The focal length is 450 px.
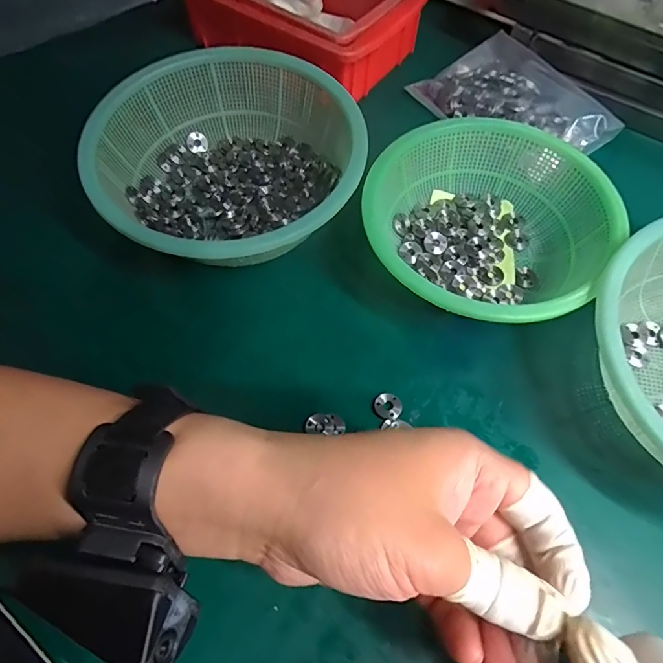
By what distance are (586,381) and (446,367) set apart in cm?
8.9

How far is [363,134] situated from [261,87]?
11.3 cm

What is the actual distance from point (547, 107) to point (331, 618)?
42.7cm

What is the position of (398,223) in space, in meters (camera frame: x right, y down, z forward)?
(0.050, -0.080, 0.337)

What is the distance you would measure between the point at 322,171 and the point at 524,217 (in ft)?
0.523

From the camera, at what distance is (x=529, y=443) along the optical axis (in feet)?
0.893

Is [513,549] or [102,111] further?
[102,111]

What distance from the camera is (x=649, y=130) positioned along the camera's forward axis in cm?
41.9

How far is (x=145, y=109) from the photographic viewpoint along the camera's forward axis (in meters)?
0.342

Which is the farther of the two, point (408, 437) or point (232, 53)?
point (232, 53)

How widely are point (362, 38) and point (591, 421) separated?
1.087 feet

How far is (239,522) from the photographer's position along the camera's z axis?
16.8 cm

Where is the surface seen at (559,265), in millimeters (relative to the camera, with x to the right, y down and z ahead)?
(163, -47, 321)

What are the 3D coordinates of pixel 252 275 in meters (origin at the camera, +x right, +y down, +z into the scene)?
(-0.059, -0.042, 0.341)

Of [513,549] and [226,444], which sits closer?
[226,444]

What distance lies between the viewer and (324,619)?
23.0 centimetres

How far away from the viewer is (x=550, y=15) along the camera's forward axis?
389 millimetres

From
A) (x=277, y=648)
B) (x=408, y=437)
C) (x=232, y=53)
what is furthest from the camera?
(x=232, y=53)

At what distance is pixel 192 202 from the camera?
351mm

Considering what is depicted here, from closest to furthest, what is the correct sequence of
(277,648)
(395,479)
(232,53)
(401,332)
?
(395,479) → (277,648) → (401,332) → (232,53)

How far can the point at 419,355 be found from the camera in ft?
0.989

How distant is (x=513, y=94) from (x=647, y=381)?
267mm

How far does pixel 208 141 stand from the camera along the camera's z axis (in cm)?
37.5
